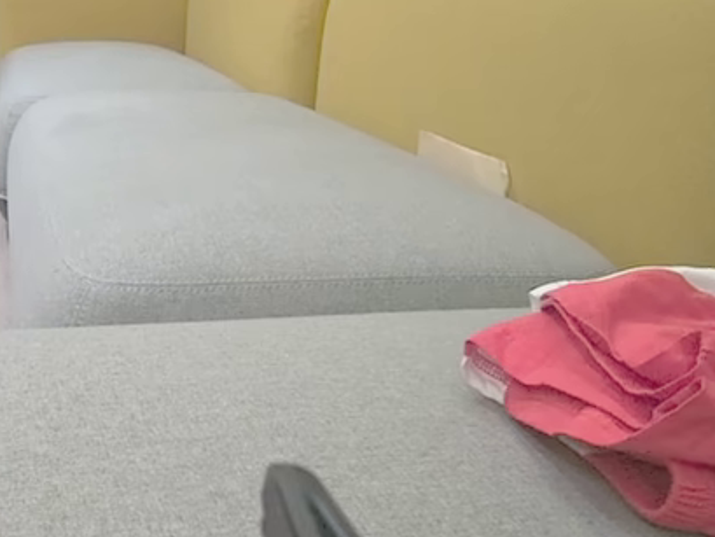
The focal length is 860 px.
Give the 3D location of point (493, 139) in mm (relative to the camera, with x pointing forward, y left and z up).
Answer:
(1235, -163, 160)

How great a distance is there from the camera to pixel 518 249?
89.7 cm

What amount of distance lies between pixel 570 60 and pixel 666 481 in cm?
80.9

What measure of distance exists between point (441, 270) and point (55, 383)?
478 millimetres

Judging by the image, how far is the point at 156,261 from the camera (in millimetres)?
751

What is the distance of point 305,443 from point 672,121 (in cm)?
68.3

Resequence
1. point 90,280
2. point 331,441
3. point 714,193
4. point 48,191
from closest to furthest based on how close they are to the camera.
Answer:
1. point 331,441
2. point 90,280
3. point 714,193
4. point 48,191

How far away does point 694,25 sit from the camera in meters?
0.941

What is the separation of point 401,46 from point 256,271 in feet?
2.748

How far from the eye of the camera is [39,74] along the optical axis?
6.790 ft

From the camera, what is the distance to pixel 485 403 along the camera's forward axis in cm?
44.4

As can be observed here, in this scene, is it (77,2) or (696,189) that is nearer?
(696,189)

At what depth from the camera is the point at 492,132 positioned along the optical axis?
4.056 ft

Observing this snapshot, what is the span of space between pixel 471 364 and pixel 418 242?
1.387ft

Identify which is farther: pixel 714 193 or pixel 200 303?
pixel 714 193

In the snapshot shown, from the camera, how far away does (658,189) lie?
3.153ft

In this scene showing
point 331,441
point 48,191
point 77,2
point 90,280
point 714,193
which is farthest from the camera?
point 77,2

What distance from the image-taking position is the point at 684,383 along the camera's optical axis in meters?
0.356

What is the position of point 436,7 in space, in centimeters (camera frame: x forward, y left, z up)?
(141.5, -10.1, 37.6)

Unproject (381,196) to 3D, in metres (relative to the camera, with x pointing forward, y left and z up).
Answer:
(0.952, -0.021, 0.072)

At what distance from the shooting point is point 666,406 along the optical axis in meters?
0.355

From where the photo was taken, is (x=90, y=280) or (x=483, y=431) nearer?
(x=483, y=431)

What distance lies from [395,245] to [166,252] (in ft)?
0.703
